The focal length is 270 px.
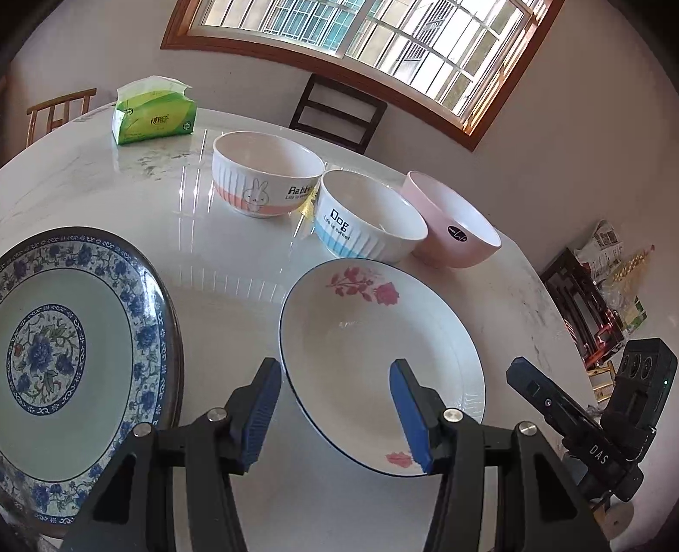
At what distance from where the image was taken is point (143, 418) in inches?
3.36

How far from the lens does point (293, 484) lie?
0.359 ft

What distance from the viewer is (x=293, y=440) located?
0.423ft

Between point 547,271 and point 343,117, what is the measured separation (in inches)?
81.76

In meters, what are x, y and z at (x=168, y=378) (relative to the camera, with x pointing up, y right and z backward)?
(-0.048, -0.082, -0.100)

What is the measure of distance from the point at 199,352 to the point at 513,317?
0.430 meters

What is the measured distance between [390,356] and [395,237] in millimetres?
96

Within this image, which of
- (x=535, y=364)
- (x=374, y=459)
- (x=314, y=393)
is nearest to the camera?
(x=374, y=459)

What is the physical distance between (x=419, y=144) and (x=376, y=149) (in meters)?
0.206

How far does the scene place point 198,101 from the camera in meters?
0.820

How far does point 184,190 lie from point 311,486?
0.954ft

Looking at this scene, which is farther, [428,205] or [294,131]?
[294,131]

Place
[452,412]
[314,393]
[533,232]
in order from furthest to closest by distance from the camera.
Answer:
[533,232], [314,393], [452,412]

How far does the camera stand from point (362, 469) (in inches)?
5.11

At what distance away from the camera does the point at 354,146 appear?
1.059 meters

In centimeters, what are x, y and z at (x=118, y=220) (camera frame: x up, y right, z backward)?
(5.5, -20.1, -17.6)

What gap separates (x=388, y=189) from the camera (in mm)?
292

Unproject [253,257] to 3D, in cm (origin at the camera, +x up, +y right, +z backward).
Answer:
(1.6, -7.3, -21.6)

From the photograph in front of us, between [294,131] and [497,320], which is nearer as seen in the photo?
[497,320]

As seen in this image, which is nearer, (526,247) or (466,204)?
(466,204)

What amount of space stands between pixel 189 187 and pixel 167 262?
4.68 inches

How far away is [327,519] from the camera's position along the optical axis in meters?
0.099

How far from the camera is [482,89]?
0.951m
